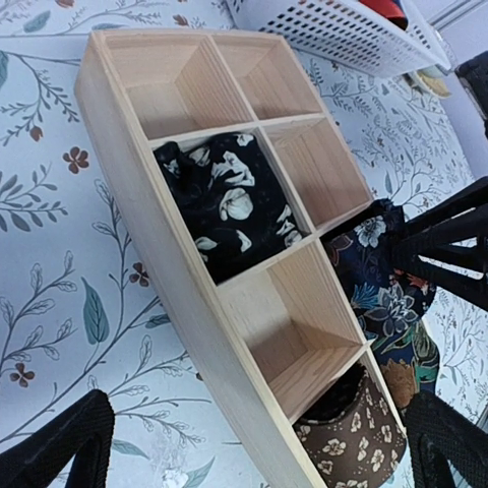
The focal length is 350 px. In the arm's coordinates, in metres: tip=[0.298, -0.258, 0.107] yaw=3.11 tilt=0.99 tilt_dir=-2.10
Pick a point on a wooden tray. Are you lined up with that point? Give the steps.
Wooden tray: pixel (269, 336)
Spot straight below the gripper: (151, 390)
Error right in the image ~ 0.078 m
Error up in the image ~ 0.036 m
Image right, in the arm's axes = (cos(yaw), sin(yaw)) = (cos(3.11), sin(3.11)) = (-1.000, 0.032)
Image up, in the arm's axes = (-sin(yaw), cos(yaw)) = (-0.032, -1.000)
Move = error right * image right + error up * image up = 0.078 * (-1.000, 0.032) + 0.036 * (-0.032, -1.000) = (-0.079, -0.034) m
New position = tip + move = (0.298, -0.258) + (-0.079, -0.034) = (0.219, -0.292) m
Distance to move = sqrt((-0.079)**2 + (-0.034)**2) = 0.086 m
Lined up (within 0.02 m)? 0.086 >= 0.02, so no
